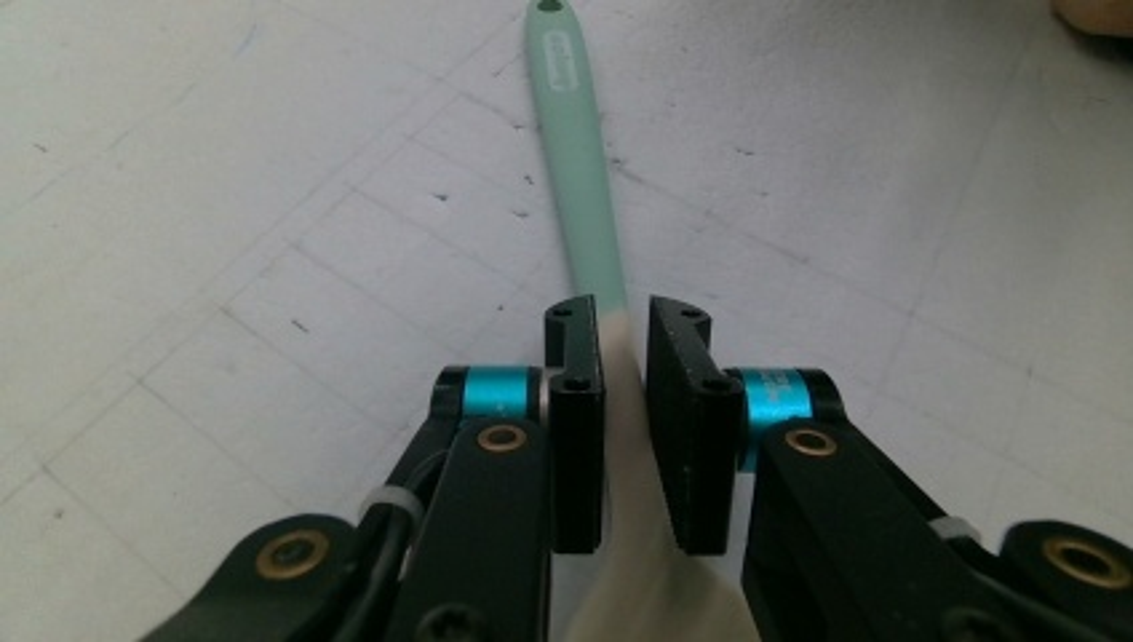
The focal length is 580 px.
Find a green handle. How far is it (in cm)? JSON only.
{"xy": [557, 60], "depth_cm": 15.3}
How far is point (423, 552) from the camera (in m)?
0.052
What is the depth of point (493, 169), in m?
0.139
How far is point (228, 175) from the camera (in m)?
0.137
